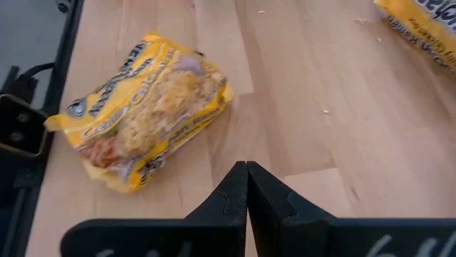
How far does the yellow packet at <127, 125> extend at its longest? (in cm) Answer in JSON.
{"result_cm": 12.1}
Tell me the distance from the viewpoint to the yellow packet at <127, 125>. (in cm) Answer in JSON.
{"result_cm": 16.5}
